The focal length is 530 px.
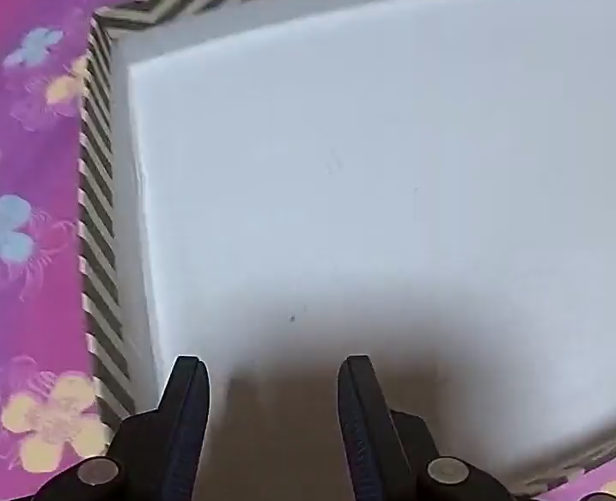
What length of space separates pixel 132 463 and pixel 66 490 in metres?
0.014

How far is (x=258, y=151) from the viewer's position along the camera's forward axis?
20.5 cm

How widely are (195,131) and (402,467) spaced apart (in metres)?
0.168

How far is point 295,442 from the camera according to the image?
0.498 feet

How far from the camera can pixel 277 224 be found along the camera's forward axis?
189 mm

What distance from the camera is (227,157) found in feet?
0.672

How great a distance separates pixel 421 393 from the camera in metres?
0.156

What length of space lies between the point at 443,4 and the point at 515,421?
199 mm

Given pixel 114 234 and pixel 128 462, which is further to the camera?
pixel 114 234

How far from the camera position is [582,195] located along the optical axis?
184 mm

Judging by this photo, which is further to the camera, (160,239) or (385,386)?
(160,239)

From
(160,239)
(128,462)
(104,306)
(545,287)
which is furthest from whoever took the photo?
(160,239)

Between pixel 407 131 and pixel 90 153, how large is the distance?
121 millimetres

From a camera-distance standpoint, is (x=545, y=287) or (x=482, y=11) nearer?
(x=545, y=287)

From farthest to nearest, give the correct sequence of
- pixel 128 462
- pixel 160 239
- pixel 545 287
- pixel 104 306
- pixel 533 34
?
pixel 533 34, pixel 160 239, pixel 545 287, pixel 104 306, pixel 128 462

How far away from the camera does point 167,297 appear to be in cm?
17.8

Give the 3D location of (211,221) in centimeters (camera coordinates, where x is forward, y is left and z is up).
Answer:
(19.1, 3.5, 1.1)

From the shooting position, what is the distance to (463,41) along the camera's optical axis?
22.8cm

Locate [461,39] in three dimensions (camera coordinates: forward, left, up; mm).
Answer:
(228, -74, 98)

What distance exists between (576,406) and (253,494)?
0.104 m

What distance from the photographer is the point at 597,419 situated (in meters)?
0.145

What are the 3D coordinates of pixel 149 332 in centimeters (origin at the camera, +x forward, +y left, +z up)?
(17.0, 5.3, -2.7)

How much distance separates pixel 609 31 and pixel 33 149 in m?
0.297
